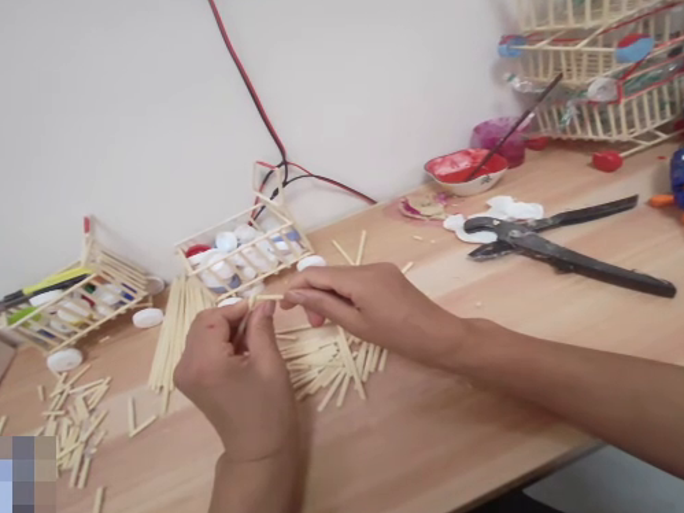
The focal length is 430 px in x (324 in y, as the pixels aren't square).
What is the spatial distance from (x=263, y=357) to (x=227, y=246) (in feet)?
0.763

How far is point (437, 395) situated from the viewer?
0.346 m

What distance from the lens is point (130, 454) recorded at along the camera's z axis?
14.85 inches

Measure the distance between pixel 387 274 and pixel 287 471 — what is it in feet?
0.546

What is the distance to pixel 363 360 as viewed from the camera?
1.260 feet

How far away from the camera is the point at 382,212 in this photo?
1.868 ft

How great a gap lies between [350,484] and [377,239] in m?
0.300

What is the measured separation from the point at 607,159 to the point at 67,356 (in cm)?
66.0

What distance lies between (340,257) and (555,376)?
28.1 cm

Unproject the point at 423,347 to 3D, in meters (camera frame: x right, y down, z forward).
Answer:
(0.052, 0.076, 0.296)

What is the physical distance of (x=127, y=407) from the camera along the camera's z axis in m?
0.419

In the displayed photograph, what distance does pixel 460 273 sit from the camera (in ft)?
1.446

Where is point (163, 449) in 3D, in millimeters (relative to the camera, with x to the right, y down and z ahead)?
(-144, 202, 372)

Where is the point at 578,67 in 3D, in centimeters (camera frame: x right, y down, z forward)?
(25.4, -27.0, 44.8)

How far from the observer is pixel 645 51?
373mm

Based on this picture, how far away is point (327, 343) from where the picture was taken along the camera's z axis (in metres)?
0.408

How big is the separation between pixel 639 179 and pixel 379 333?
0.407 m

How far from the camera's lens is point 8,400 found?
1.546 ft
